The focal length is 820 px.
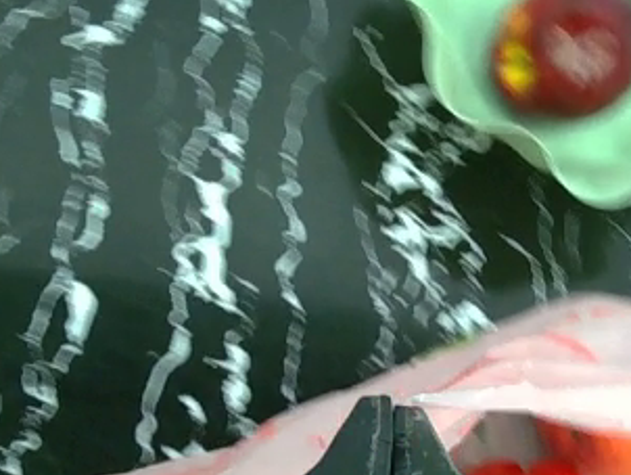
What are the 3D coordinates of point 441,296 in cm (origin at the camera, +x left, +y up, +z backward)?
(-6.3, -2.9, -40.1)

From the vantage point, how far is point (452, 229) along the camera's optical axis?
0.419 m

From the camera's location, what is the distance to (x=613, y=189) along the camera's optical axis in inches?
15.03

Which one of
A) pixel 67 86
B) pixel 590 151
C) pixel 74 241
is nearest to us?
pixel 74 241

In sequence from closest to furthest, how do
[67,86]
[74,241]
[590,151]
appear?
[74,241]
[67,86]
[590,151]

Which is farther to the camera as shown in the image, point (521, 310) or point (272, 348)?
point (521, 310)

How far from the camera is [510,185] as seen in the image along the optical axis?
1.444 ft

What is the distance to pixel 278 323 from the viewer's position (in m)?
0.375

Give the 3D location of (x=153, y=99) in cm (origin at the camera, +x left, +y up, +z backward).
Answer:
(7.6, 6.4, -40.8)

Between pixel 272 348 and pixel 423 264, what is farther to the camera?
pixel 423 264

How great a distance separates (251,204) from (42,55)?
11.8 centimetres

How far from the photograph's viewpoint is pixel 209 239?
384 mm

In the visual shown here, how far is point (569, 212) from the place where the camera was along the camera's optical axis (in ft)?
1.452

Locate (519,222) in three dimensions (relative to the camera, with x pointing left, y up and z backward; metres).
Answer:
(-0.109, 0.008, -0.431)

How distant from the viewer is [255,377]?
0.361 m

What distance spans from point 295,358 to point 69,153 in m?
0.137

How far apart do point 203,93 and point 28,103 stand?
3.14 inches

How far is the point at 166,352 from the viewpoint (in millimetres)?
356

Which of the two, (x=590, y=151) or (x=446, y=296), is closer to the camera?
(x=446, y=296)

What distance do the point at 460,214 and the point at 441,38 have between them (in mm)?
88

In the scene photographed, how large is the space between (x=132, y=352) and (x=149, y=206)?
2.75 inches

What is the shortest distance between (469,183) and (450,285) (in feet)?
0.203

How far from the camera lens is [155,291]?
0.367 meters
